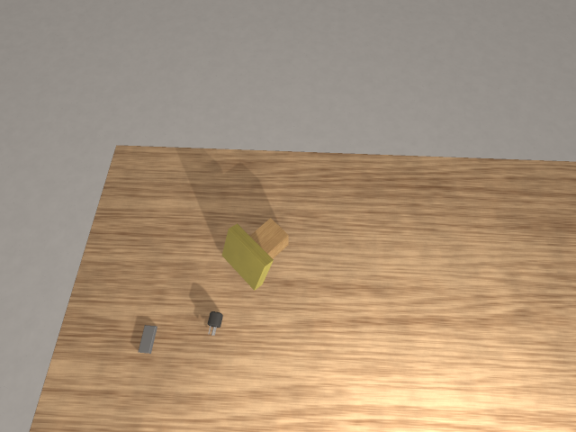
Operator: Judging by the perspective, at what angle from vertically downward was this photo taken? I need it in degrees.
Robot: around 25 degrees
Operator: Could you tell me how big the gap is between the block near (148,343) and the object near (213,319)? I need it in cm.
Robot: around 12.1 cm
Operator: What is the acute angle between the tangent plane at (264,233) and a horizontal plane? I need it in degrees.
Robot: around 0 degrees
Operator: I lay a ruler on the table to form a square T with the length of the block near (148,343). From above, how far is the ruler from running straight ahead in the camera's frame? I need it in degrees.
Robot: around 85 degrees
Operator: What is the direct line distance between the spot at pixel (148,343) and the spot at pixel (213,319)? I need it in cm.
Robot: around 15.6 cm
